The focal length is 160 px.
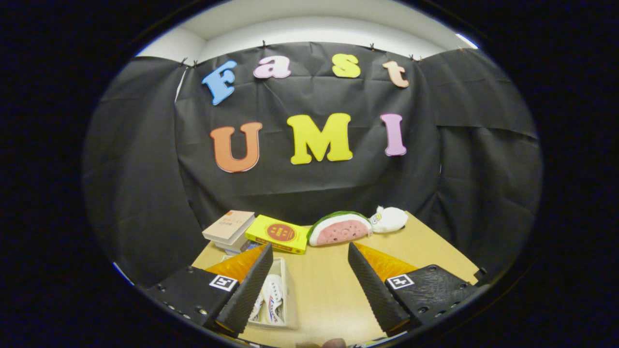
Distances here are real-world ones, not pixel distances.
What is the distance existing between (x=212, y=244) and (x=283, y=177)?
597 millimetres

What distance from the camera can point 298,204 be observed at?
894 mm

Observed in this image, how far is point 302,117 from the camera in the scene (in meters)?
0.815

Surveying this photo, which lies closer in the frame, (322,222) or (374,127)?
(322,222)

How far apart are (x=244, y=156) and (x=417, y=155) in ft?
3.720

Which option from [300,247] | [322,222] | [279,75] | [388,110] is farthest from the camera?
[388,110]

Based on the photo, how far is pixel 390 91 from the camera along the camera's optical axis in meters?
0.810

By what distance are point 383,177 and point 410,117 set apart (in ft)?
1.737

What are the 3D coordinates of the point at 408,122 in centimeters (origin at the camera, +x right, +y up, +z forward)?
(64.4, 42.0, 85.4)

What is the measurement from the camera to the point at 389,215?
65.5 cm

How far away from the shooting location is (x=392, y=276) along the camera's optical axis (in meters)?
0.073

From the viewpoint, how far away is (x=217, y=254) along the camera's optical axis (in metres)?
0.527

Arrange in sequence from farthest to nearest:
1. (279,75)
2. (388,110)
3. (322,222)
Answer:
1. (388,110)
2. (279,75)
3. (322,222)

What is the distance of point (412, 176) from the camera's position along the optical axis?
3.078 feet

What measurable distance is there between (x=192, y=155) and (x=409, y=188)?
1.493 m

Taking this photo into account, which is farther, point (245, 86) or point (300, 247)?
point (245, 86)

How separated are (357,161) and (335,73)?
25.98 inches

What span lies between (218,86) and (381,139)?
3.735 ft

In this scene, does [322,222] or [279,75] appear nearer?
[322,222]

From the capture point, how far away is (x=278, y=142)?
83.5 centimetres

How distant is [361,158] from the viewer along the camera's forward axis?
881mm

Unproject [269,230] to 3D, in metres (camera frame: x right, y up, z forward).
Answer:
(-0.194, -0.267, 0.616)

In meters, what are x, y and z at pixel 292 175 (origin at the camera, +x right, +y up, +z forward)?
(-0.120, 0.005, 0.870)
